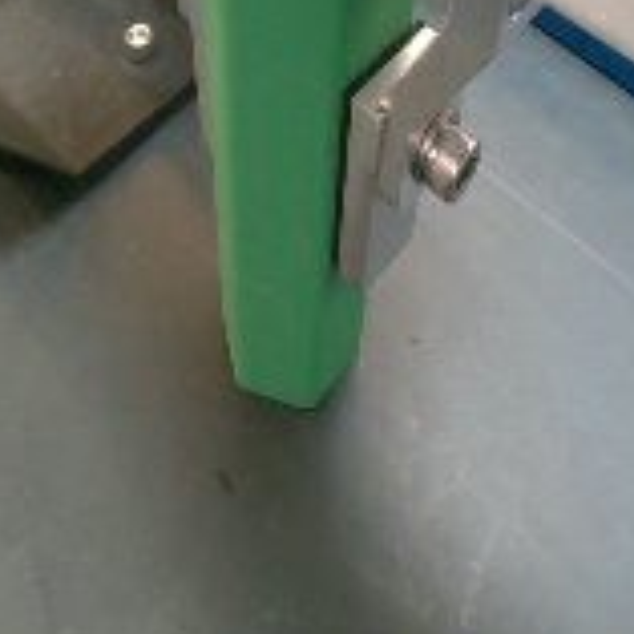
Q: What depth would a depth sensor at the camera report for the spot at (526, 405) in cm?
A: 17.7 centimetres.
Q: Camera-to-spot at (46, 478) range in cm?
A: 15.9 centimetres.
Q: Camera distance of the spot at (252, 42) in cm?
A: 10.9 centimetres.
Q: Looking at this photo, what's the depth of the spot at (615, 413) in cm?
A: 17.8 centimetres.
